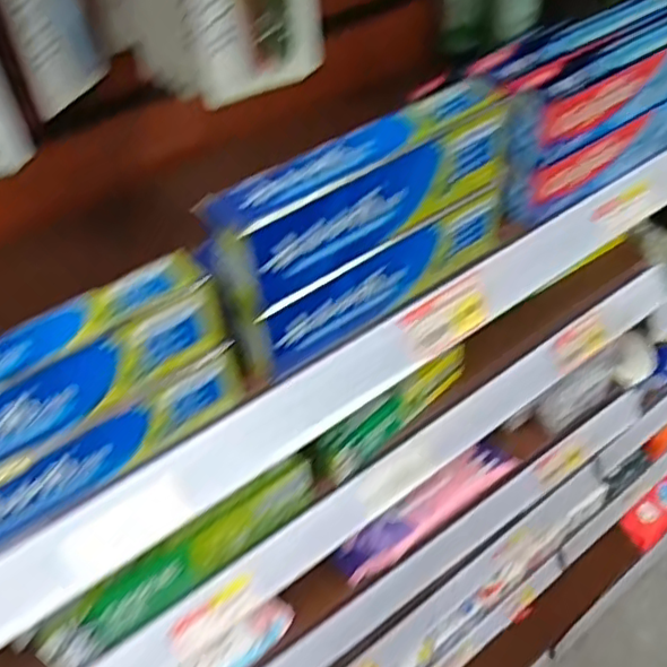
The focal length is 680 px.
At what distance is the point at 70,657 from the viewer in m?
0.433

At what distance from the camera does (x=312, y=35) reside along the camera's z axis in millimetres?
413

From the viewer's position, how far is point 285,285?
1.220 feet

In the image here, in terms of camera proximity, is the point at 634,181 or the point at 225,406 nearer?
the point at 225,406

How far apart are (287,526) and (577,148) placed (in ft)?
1.125

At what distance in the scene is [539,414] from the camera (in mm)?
764

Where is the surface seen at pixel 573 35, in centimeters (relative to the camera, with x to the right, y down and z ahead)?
(17.0, -21.0, 48.9)

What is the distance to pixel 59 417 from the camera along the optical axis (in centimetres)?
32.4

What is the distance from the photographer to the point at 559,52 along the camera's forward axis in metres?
0.486

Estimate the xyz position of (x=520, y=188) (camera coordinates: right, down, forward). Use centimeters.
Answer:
(13.3, -10.3, 48.8)

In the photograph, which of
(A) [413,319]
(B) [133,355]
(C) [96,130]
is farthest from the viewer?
(C) [96,130]

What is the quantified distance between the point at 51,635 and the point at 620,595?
4.869 feet

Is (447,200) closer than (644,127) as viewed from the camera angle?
Yes

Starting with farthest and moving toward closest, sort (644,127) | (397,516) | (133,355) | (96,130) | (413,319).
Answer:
(397,516) → (96,130) → (644,127) → (413,319) → (133,355)

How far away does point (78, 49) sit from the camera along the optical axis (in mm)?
440

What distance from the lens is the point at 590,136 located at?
0.479 m

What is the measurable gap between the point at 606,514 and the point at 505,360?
770 mm

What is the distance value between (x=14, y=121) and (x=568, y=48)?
1.205 feet

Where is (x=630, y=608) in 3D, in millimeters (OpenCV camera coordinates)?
(685, 636, 1564)

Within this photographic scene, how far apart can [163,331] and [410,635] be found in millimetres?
839

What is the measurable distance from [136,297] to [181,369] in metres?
0.048

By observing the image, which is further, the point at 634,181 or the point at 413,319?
the point at 634,181

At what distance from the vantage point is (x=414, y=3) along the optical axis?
70.2 cm
